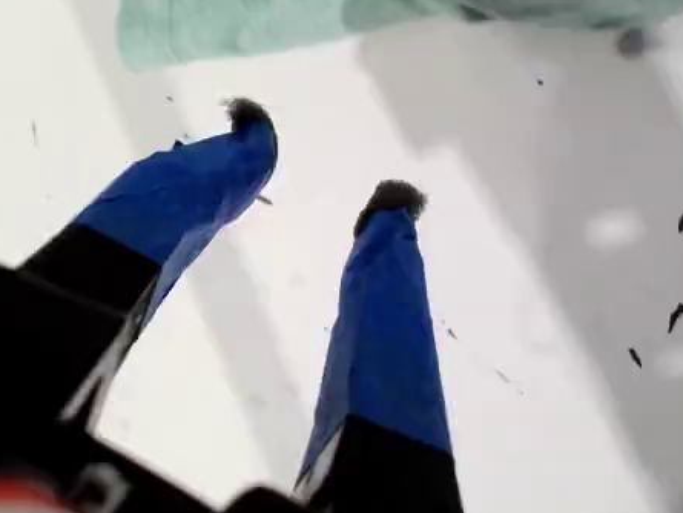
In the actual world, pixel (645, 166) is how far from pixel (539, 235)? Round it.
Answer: 3 cm.
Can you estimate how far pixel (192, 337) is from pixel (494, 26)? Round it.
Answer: 16 cm.
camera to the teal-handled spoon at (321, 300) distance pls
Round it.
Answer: Teal-handled spoon not found.
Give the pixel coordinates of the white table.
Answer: (559, 347)
